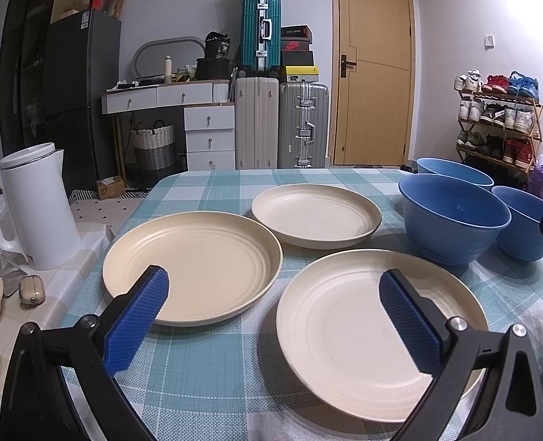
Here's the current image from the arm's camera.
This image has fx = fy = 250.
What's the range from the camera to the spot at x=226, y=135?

200.7 centimeters

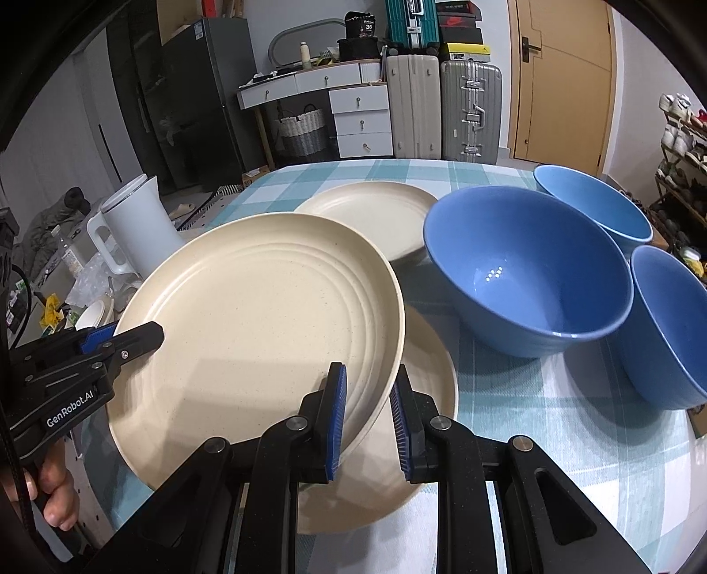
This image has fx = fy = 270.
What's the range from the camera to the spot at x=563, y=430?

15.9 centimeters

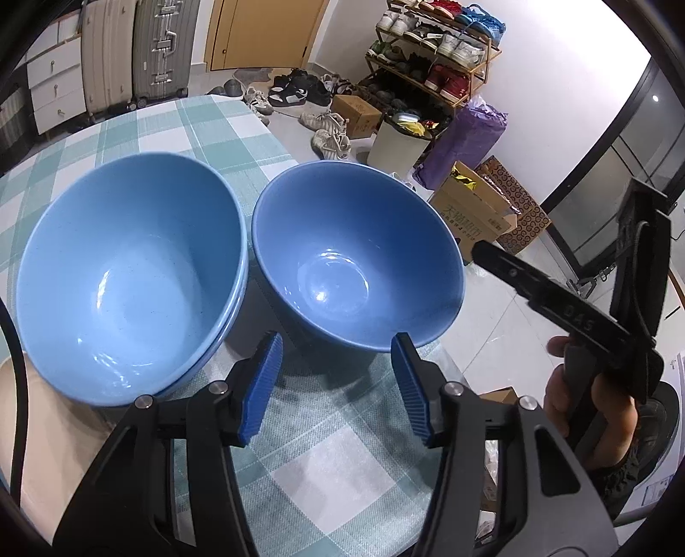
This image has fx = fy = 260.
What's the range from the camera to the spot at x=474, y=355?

104.0 centimeters

